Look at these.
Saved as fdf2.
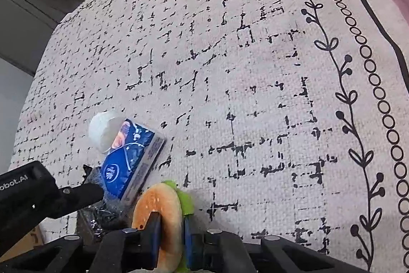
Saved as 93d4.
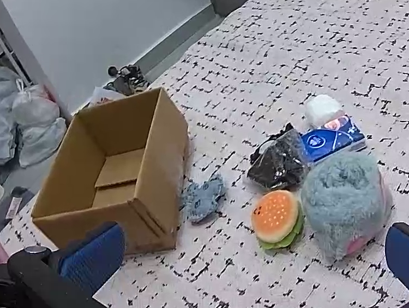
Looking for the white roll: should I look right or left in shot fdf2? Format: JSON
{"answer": "left"}
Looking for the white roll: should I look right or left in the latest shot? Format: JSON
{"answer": "right"}
